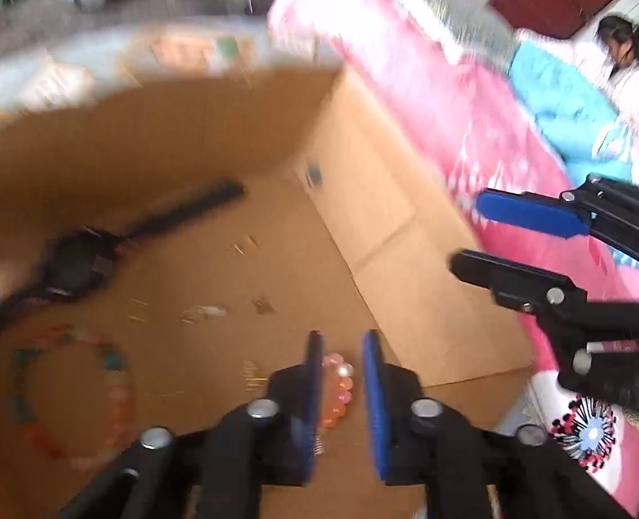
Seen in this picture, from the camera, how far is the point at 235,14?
113.6 centimetres

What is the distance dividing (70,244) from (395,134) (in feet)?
0.70

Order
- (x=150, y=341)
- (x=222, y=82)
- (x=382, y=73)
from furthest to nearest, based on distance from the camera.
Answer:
(x=382, y=73), (x=150, y=341), (x=222, y=82)

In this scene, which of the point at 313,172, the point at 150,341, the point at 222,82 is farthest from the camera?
the point at 313,172

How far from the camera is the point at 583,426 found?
0.29 m

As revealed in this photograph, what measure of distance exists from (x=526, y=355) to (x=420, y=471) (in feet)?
0.47

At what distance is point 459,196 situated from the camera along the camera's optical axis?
380mm

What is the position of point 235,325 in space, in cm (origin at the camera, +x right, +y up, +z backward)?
(-5.4, -4.2, -21.4)

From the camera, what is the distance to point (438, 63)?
1.413 feet

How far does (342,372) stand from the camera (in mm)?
227

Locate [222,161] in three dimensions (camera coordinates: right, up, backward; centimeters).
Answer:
(-6.9, 6.9, -23.2)

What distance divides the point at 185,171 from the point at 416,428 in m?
0.21

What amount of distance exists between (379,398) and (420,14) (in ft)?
2.13

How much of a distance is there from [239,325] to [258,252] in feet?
0.18

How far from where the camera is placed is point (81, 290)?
172 mm

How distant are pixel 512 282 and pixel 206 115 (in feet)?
0.61

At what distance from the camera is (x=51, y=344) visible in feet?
0.52

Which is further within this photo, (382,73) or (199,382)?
(382,73)

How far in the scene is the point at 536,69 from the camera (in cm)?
62.3

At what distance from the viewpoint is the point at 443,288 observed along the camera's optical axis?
0.20 m

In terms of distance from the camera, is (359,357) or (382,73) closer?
(359,357)

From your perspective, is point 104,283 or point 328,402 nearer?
point 104,283

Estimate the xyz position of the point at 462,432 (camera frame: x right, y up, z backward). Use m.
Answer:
(0.032, -0.040, -0.066)
